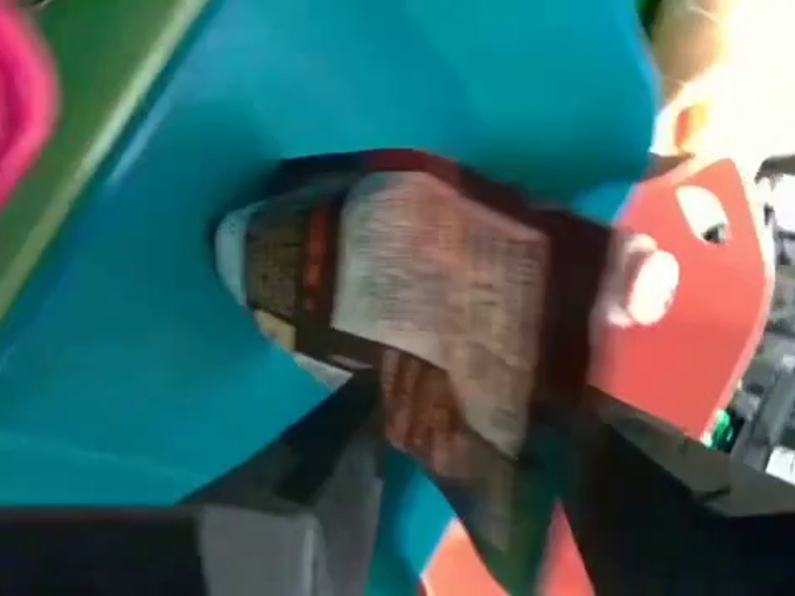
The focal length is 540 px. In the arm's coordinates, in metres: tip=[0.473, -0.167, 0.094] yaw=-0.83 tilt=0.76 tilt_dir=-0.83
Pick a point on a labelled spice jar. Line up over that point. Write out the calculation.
Labelled spice jar: at (429, 317)
Spot straight below the gripper: (438, 376)
Error right in the picture ~ -0.004 m
Error up in the picture ~ 0.015 m
Picture right, in the arm's axes = (cos(yaw), sin(yaw)) = (cos(-0.83), sin(-0.83)) = (0.675, -0.738)
Picture up, in the arm's axes = (-sin(yaw), cos(yaw)) = (0.738, 0.675)
Move = error right * picture right + error up * picture up = -0.004 * (0.675, -0.738) + 0.015 * (0.738, 0.675) = (0.008, 0.013) m
New position = tip + move = (0.473, -0.167) + (0.008, 0.013) = (0.481, -0.154) m
Length of the move = sqrt(0.008**2 + 0.013**2) = 0.015 m
Lined up before moving (within 0.02 m)? 0.015 < 0.02, so yes
